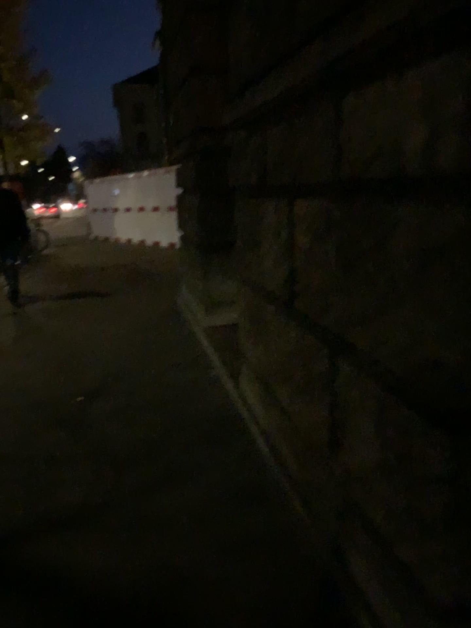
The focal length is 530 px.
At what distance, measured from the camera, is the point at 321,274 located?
6.23 feet

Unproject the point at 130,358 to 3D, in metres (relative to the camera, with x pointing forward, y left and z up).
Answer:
(4.52, 0.90, -0.44)

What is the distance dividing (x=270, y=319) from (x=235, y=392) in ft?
3.42

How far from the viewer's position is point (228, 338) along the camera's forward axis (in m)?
4.34

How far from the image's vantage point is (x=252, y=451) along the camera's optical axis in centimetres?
278

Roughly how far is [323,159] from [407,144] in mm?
568

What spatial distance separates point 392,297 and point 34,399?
3.02 metres

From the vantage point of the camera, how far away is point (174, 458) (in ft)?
8.99

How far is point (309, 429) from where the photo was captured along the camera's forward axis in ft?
7.18

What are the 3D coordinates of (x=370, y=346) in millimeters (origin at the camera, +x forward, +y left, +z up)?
(1561, -404, -115)

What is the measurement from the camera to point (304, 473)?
2.27m

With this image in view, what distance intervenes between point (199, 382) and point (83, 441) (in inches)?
41.1

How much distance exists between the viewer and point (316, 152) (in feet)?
6.22

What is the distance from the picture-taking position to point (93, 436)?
3055 mm

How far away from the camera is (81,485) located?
254 centimetres

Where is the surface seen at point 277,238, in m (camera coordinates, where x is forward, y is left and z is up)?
(2.40, -0.20, 0.32)
